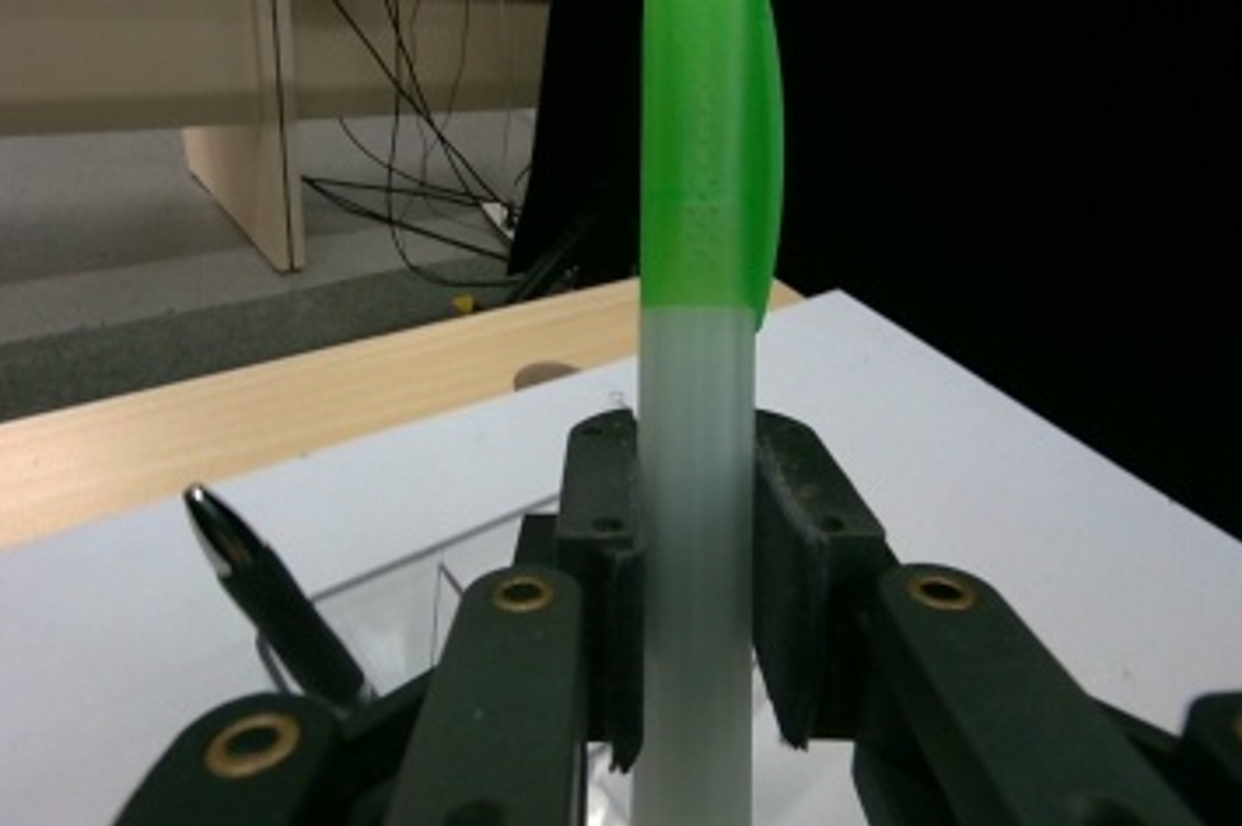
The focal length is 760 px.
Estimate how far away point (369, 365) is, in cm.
42.4
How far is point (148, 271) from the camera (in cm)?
159.0
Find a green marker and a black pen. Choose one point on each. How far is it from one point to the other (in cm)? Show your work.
Green marker: at (711, 82), depth ≈ 8.8 cm
Black pen: at (260, 586), depth ≈ 14.2 cm
Difference in the image plane ≈ 10.5 cm
Depth difference = 14.2 − 8.8 = 5.4 cm
Total distance = √(difference in the image plane² + depth difference²) = √(10.5² + 5.4²) = 11.8 cm
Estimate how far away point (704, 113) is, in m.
0.088
